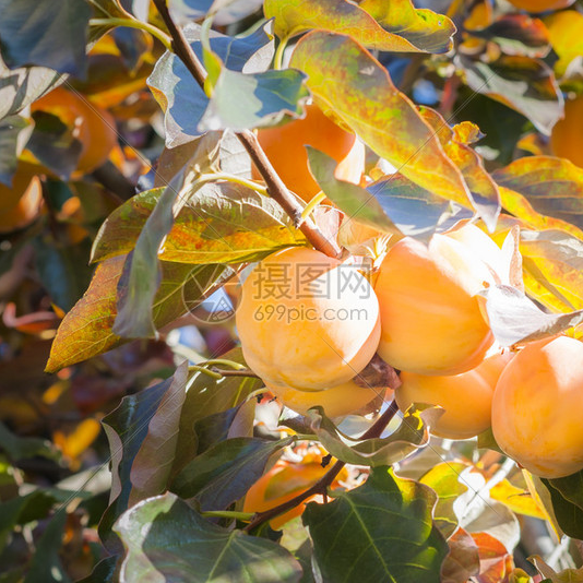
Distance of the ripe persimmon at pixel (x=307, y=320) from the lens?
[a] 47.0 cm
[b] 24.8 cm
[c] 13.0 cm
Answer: [a] 47.0 cm
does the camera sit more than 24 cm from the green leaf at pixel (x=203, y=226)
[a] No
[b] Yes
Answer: [b] Yes
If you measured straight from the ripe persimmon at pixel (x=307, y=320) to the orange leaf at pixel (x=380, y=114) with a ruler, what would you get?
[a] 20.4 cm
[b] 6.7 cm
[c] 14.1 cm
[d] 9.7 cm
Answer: [d] 9.7 cm
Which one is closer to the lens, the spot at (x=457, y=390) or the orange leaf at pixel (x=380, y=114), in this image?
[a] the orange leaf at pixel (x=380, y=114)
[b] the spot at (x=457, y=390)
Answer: [a] the orange leaf at pixel (x=380, y=114)
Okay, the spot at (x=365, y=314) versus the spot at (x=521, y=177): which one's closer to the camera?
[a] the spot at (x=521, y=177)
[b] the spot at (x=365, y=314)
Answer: [b] the spot at (x=365, y=314)
